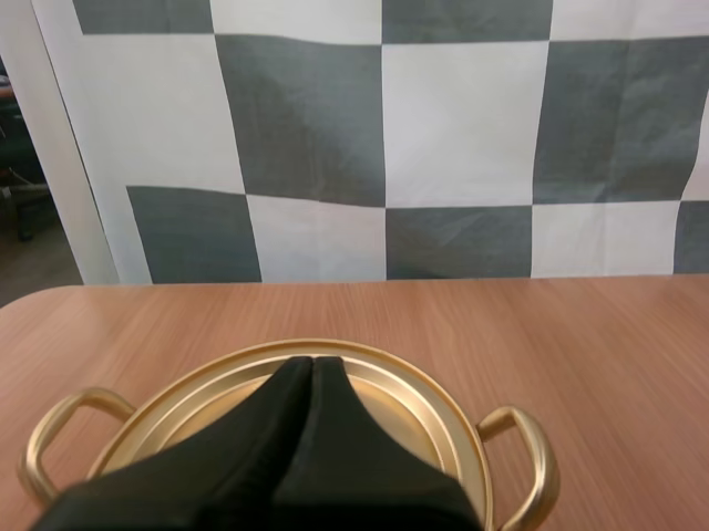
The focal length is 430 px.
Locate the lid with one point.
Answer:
(388, 387)

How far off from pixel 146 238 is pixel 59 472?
0.31 metres

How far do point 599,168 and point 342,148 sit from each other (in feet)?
0.87

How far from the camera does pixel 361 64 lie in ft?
1.34

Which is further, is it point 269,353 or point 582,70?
point 582,70

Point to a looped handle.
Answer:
[530, 447]

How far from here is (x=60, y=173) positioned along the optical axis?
0.48m

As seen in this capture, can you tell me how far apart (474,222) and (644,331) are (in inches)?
7.23

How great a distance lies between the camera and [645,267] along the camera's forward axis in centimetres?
46.8

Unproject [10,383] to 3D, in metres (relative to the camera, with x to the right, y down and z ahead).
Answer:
(-0.280, 0.095, 0.340)

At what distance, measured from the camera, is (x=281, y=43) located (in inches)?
15.76

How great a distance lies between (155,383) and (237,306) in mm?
113

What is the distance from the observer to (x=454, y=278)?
1.538ft

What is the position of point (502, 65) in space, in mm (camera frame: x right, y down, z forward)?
(133, -190, 408)

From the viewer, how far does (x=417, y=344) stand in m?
0.37

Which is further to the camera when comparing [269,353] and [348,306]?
[348,306]

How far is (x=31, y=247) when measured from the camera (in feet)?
7.52

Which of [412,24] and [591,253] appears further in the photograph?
[591,253]

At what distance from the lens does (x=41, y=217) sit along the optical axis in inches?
104.25
